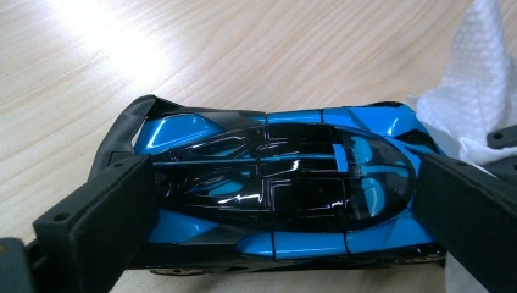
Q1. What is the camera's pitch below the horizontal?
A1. 58°

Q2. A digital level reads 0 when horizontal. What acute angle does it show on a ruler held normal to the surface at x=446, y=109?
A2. 64°

